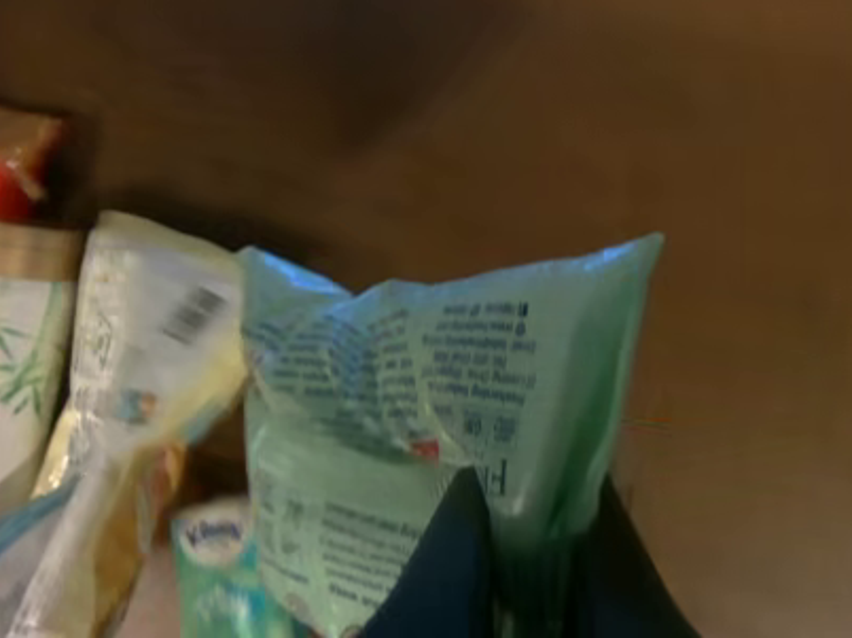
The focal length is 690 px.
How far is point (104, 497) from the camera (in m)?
0.287
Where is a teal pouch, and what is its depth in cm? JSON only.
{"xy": [467, 382], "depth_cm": 9.9}
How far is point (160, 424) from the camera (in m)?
0.290
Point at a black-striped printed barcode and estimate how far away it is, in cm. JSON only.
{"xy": [204, 302], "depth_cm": 30.1}
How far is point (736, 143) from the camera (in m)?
0.311
